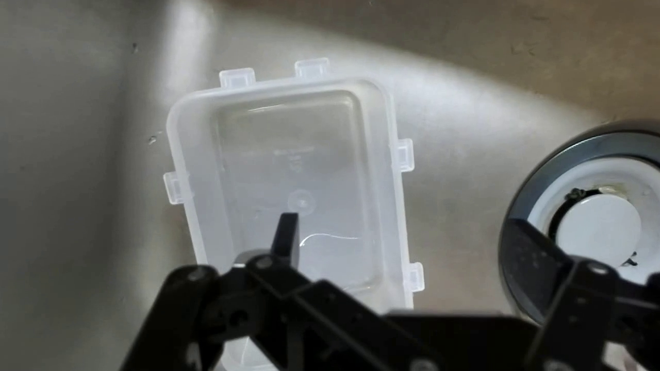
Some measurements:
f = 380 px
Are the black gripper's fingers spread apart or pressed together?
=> Spread apart (open)
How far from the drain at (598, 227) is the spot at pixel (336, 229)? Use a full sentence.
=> The drain at (598, 227) lies at a distance from the spot at pixel (336, 229) of about 9.2 in.
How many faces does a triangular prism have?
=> Five faces
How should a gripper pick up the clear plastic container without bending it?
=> Gently, by its rim
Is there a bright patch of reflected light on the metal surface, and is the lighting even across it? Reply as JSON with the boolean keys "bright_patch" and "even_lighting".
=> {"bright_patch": true, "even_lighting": false}
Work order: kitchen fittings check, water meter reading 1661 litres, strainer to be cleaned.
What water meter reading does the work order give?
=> The work order gives a water meter reading of 1661 litres.
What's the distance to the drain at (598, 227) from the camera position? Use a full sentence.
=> Relative to the camera, the drain at (598, 227) sits at a depth of 13.1 in.
